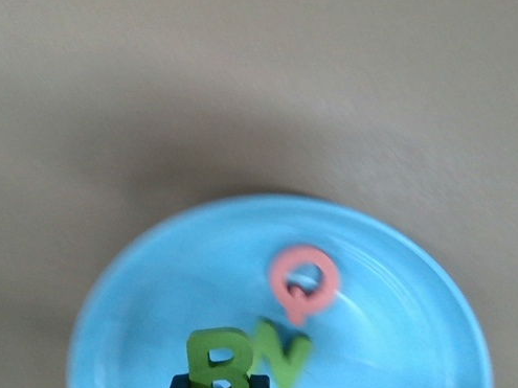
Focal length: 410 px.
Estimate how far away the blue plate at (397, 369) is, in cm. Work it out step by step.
Real size ~ 18.4 cm
Edges: (84, 304), (489, 359)
Size in pixels = sqrt((489 - 84)**2 + (359 - 304)**2) = 409 px
Distance from the camera = focal length * real size / size in pixels = 410 * 18.4 / 409 = 18.4 cm
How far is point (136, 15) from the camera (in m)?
0.18
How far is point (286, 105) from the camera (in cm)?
18.4
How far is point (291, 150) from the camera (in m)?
0.19
